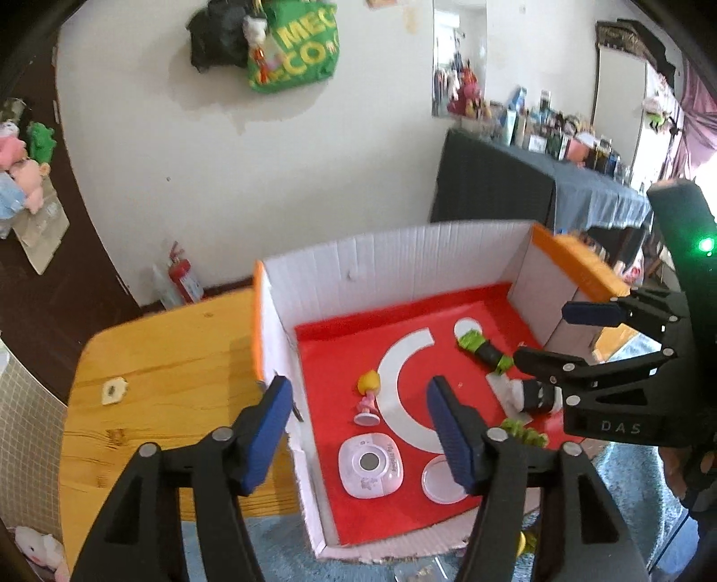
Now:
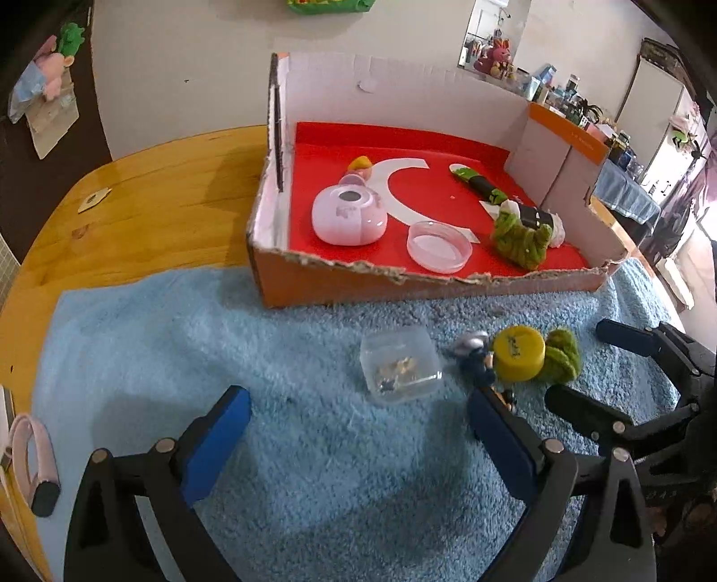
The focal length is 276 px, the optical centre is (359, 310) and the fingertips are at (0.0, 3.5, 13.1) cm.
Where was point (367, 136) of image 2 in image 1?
[368, 322]
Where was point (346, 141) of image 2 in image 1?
[347, 330]
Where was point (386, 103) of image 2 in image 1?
[380, 282]
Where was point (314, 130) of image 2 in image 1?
[312, 330]
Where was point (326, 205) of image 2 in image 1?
[351, 475]
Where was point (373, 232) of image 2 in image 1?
[393, 484]
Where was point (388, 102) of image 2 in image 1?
[382, 282]
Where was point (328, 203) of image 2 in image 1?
[352, 473]
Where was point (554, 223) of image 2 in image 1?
[555, 399]
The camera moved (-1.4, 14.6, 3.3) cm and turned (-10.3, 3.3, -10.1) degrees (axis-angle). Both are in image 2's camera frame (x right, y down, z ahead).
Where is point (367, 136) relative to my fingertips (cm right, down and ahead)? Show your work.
Match in image 1: (368, 322)
Lens distortion: too large to triangulate
Depth ≈ 25.2 cm
Right of the camera ≈ 0.9 cm
Down from the camera ≈ -18.6 cm
From the fingertips = (right, down, depth) − fingertips = (0.9, -18.6, 25.2) − (0.0, 3.5, 13.1) = (0.9, -22.1, 12.1) cm
Between the fingers? no
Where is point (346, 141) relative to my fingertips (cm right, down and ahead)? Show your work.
Match in image 1: (347, 330)
Lens distortion: too large to triangulate
Depth ≈ 25.3 cm
Right of the camera ≈ -1.4 cm
Down from the camera ≈ -18.0 cm
From the fingertips = (right, down, depth) − fingertips = (-1.4, -18.0, 25.3) − (0.0, 3.5, 13.1) = (-1.4, -21.5, 12.2) cm
Between the fingers? no
